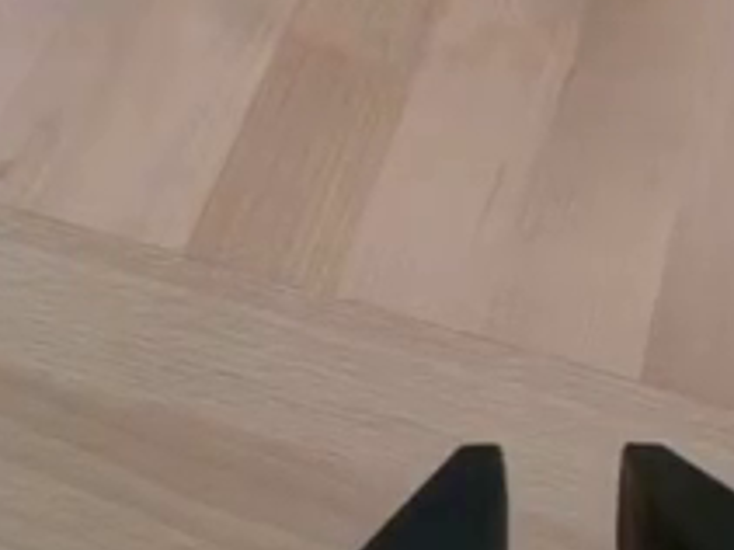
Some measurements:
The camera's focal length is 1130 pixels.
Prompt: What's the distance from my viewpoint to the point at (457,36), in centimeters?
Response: 38.5 cm

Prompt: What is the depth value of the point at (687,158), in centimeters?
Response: 36.5 cm

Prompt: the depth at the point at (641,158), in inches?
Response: 14.3 in

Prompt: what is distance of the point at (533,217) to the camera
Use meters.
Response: 0.353 m

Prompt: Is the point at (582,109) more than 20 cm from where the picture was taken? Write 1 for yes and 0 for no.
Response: 1

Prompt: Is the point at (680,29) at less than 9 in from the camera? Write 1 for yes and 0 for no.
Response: 0

